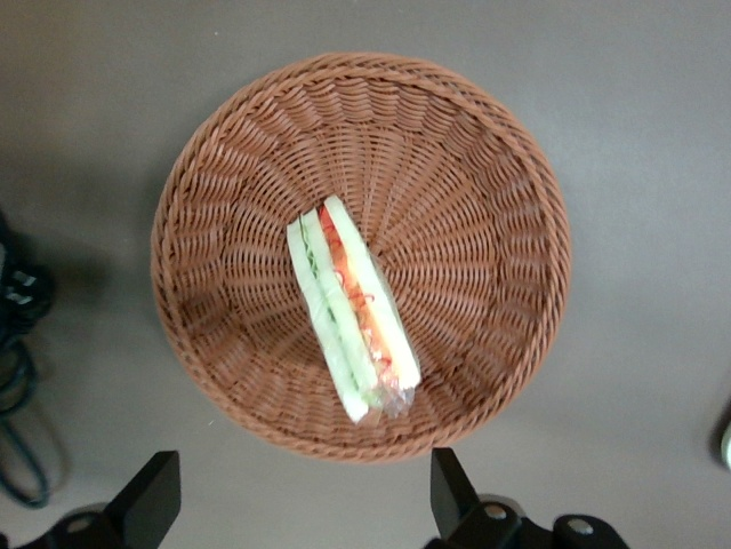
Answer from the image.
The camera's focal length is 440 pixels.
**Question:** please estimate depth for the spot at pixel <315, 399>
Answer in a sentence.
**Answer:** Relative to the camera, the spot at pixel <315, 399> sits at a depth of 0.370 m.

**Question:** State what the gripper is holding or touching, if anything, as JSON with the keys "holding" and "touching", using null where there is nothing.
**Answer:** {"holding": null, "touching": null}

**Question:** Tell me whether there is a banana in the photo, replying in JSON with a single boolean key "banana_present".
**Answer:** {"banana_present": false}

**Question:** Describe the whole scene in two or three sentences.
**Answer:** A round, reddish-brown wicker basket sits on a plain grey surface with a clear-wrapped sandwich inside it. Black gripper parts show along the bottom edge, and a dark object with a looped cable is at the left edge. A small part of a pale object is visible at the right edge.

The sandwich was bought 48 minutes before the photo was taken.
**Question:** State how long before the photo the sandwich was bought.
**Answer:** 48 minutes

**Question:** how much behind the spot at pixel <237, 121> is the spot at pixel <441, 382>
Answer in a sentence.
**Answer:** The depth of the spot at pixel <441, 382> minus the depth of the spot at pixel <237, 121> comes out to 0.080 m.

**Question:** Which sits further from the lens, the sandwich at <348, 310> or the round reddish-brown wicker basket at <480, 172>? Answer in a sentence.
**Answer:** Of the round reddish-brown wicker basket at <480, 172> and the sandwich at <348, 310>, the one with the larger depth is the round reddish-brown wicker basket.

